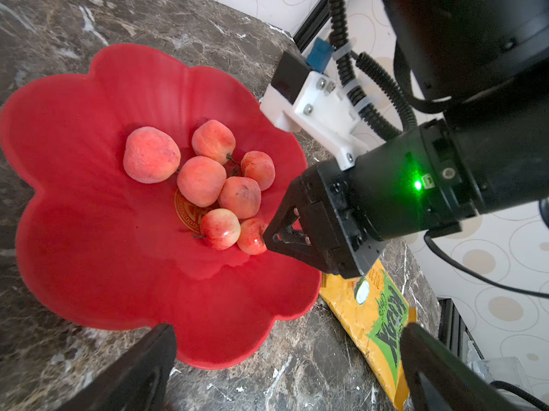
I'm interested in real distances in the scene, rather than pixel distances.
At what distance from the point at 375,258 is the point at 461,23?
11.5 cm

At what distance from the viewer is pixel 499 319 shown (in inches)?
19.79

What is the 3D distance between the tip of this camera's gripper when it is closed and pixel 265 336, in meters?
0.083

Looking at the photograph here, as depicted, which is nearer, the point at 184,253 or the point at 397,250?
the point at 184,253

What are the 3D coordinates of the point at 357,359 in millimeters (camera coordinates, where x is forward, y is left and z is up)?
(286, -106, -183)

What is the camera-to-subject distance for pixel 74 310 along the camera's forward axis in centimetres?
11.6

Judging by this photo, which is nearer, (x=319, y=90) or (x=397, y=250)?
(x=319, y=90)

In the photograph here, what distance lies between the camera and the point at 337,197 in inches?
5.25

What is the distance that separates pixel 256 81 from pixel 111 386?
0.400m

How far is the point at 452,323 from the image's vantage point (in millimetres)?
510

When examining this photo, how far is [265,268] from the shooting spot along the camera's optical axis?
23.6 cm

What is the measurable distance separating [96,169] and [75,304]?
9.6 cm

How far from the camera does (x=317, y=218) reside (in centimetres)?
13.6

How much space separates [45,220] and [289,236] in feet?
0.501

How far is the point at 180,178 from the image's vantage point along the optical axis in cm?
20.8

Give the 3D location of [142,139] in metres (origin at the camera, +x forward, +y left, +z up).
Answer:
(0.183, 0.101, 0.047)

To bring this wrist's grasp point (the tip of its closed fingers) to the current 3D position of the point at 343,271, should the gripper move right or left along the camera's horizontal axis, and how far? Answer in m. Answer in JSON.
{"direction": "right", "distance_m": 0.035}

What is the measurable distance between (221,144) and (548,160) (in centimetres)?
22.1

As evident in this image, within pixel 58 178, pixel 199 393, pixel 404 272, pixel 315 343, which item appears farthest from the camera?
pixel 404 272

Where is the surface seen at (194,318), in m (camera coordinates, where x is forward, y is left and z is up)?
(0.164, 0.055, -0.074)

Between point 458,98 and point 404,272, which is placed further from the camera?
point 404,272

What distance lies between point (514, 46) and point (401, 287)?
1.414 feet

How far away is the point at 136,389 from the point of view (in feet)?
0.246

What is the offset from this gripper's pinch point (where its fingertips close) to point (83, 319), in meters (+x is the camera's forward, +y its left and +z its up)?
(0.021, 0.096, -0.001)

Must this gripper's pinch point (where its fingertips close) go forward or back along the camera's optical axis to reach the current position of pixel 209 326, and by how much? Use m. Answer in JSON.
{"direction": "forward", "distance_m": 0.069}

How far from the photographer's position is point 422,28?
0.088 m

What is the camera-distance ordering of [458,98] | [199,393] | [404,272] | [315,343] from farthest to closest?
[404,272]
[315,343]
[199,393]
[458,98]
